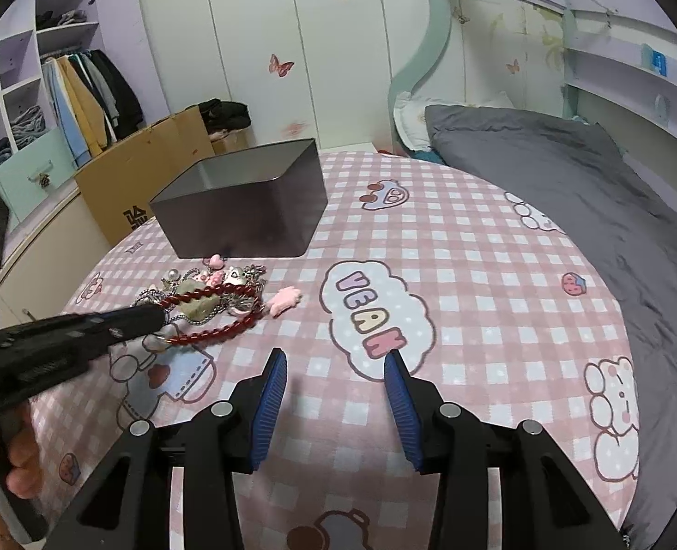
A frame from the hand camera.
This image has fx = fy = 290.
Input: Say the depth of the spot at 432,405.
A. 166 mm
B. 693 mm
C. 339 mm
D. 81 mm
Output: D
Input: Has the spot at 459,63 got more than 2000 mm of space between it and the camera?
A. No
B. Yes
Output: A
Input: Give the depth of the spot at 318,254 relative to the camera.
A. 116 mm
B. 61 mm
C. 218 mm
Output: C
